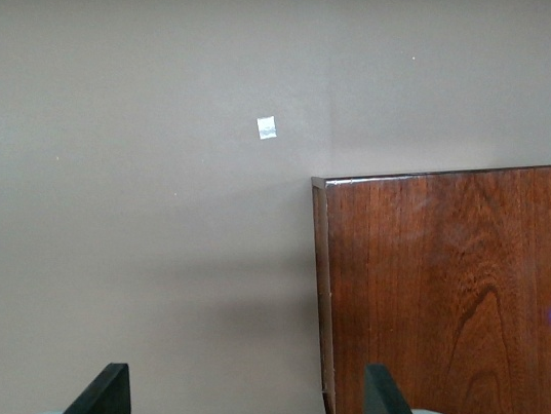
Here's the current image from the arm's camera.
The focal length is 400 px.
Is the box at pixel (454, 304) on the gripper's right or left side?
right
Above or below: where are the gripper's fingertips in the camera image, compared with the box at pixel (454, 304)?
Below.
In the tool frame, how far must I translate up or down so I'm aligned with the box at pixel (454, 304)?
Down by 0.033 m.
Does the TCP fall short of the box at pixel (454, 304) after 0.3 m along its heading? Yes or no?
No.
